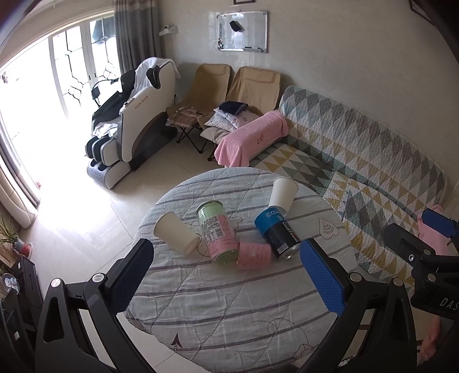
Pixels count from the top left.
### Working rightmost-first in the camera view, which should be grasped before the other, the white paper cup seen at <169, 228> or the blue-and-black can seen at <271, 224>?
The blue-and-black can

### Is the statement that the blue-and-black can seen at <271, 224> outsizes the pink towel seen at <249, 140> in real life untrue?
Yes

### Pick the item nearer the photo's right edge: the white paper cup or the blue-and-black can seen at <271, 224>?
The blue-and-black can

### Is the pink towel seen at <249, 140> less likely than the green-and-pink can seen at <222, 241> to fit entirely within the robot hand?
Yes

